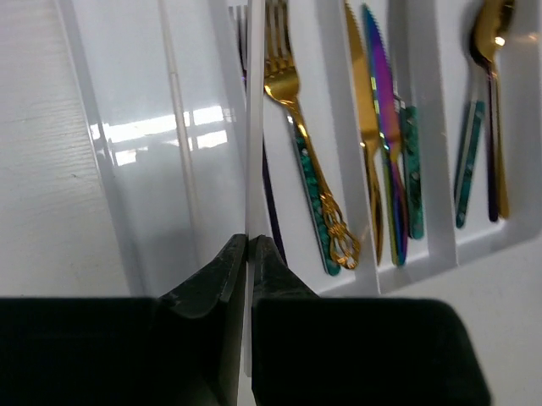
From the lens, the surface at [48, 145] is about 209 mm away.
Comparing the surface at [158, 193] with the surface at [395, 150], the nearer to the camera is the surface at [158, 193].
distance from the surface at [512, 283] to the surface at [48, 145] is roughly 445 mm
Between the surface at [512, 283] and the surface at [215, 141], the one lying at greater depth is the surface at [512, 283].
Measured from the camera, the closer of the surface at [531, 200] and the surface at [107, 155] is the surface at [107, 155].
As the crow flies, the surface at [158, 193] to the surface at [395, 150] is 192 mm.
